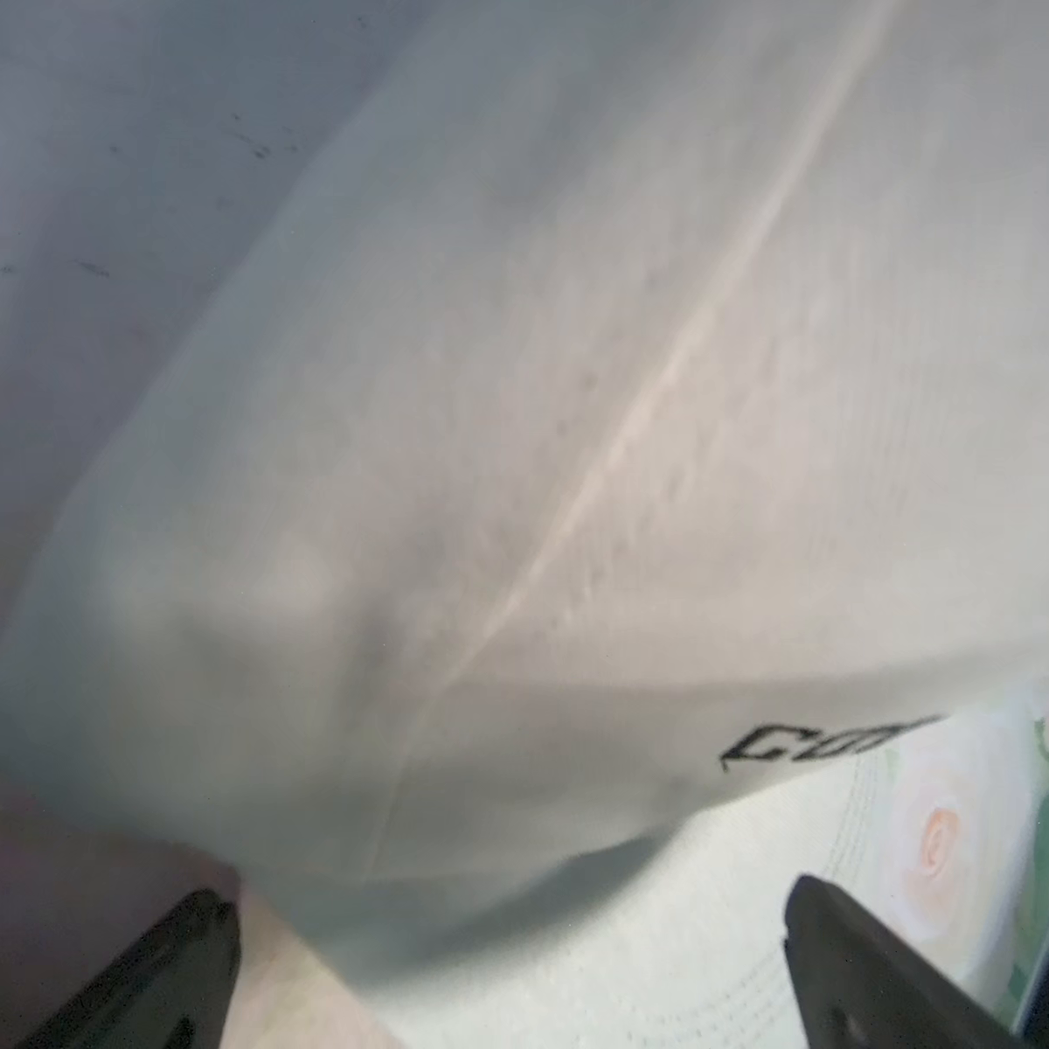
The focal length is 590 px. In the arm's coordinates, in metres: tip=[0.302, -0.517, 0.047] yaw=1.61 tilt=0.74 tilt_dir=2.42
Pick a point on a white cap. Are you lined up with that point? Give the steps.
White cap: at (765, 358)
Spot straight below the gripper: (446, 843)
Error right in the image: about -0.010 m, ignoring height (the point only appears right of the landing spot because of the viewpoint)
Error up in the image: about 0.063 m
Image right, in the arm's axes = (cos(yaw), sin(yaw)) = (cos(1.61), sin(1.61)) = (-0.039, 0.999)
Image up, in the arm's axes = (-sin(yaw), cos(yaw)) = (-0.999, -0.039)
Move = error right * image right + error up * image up = -0.010 * (-0.039, 0.999) + 0.063 * (-0.999, -0.039) = (-0.063, -0.012) m
Goal = tip + move = (0.302, -0.517) + (-0.063, -0.012) = (0.239, -0.529) m
Distance to move = sqrt((-0.063)^2 + (-0.012)^2) = 0.064 m
Lined up (within 0.02 m)? 0.064 >= 0.02, so no
